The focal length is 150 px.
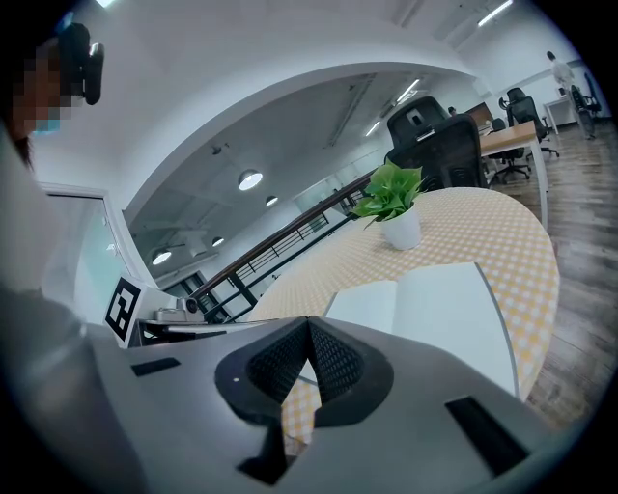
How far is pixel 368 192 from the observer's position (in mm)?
353

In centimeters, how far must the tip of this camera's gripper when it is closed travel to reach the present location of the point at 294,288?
46.4

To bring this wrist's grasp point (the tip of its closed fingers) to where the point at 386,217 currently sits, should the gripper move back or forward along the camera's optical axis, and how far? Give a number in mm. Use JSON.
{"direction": "forward", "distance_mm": 191}

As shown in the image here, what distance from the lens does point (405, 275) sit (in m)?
0.253

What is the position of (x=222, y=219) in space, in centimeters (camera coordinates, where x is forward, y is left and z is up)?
(478.7, 306.9, 91.8)

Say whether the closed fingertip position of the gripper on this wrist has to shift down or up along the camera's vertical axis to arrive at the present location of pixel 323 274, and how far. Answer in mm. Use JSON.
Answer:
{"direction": "down", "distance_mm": 52}

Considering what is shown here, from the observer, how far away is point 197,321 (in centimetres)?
13.9

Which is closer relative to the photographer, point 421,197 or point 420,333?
point 420,333

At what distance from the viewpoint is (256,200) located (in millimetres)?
5015

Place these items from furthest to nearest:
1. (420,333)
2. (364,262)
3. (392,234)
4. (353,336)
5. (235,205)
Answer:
(235,205) > (364,262) > (392,234) > (420,333) > (353,336)

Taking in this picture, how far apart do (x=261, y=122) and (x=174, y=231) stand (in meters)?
3.986

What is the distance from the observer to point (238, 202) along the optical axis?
4.747m

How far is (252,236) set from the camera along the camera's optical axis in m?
5.415

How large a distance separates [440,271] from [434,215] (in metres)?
0.271

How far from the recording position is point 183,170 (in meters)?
2.391

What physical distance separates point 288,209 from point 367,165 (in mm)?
3905

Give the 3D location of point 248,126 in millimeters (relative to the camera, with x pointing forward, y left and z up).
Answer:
(2537, 1288, 2582)

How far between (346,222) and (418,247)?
3.049ft

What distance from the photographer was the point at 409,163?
0.603 metres

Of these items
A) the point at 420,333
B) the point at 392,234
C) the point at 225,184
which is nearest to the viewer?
the point at 420,333

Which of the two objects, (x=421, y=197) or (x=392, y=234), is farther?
(x=421, y=197)

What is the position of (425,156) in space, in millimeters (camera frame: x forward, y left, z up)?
(531, -574, 431)

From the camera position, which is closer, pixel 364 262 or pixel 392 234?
pixel 392 234

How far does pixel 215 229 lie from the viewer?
4846 mm

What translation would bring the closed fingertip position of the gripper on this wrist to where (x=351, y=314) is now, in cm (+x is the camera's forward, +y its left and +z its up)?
(15.8, -9.2, -8.3)

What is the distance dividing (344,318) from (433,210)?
45.3 cm

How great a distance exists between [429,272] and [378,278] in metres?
0.114
